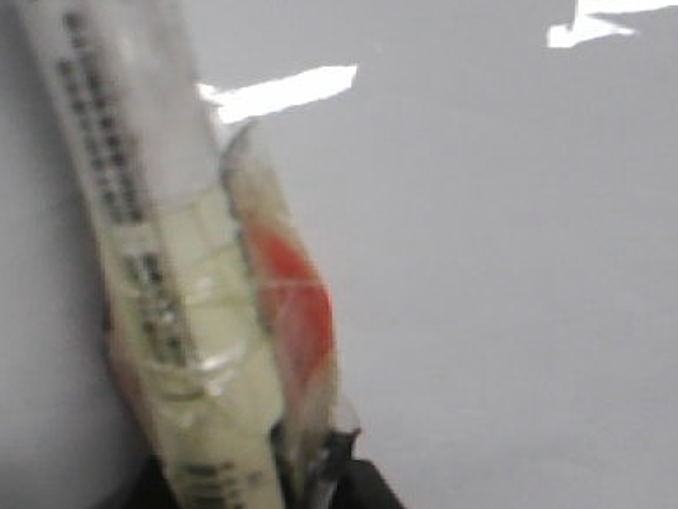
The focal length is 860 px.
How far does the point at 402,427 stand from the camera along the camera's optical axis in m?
0.131

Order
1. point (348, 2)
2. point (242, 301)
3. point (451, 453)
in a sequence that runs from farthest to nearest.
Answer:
1. point (451, 453)
2. point (348, 2)
3. point (242, 301)

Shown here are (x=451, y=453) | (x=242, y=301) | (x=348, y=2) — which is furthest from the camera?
(x=451, y=453)

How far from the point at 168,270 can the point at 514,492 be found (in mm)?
81

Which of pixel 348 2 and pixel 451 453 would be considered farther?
pixel 451 453

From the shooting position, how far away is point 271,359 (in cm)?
9.3

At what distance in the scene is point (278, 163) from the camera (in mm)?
115

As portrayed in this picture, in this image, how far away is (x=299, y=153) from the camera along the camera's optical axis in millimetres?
116

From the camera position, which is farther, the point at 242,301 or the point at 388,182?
the point at 388,182

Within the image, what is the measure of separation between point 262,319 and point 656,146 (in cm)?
7.2

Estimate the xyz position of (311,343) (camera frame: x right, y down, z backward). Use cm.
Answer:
(-0.3, 1.1, -10.6)

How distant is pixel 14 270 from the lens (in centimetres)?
10.4

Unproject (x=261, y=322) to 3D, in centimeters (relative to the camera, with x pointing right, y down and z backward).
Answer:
(-0.8, 0.7, -9.2)

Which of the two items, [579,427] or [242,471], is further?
[579,427]

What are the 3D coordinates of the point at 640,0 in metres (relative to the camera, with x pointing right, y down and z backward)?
(0.042, -0.035, -0.127)

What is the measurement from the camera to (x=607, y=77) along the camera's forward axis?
0.128 meters

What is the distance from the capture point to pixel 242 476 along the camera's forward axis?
0.303 feet

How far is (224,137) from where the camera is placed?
11.0 cm

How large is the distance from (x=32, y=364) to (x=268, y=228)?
3.5 cm

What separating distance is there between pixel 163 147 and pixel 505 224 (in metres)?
0.061

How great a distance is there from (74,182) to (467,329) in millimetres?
62

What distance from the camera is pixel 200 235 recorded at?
0.283 ft
